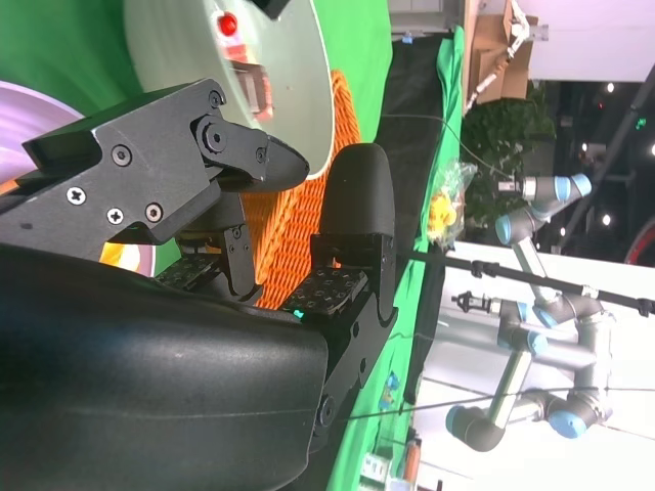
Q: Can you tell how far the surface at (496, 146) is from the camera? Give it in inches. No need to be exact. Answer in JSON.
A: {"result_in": 165}
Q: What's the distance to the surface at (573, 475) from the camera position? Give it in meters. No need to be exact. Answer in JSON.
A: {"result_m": 1.54}
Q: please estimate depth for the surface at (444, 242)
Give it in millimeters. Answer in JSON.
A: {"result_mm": 1222}
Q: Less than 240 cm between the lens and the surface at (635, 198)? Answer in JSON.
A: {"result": false}
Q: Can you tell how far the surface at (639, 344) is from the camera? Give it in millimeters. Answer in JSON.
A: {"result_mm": 1620}
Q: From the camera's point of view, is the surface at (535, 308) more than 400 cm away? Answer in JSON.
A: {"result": false}
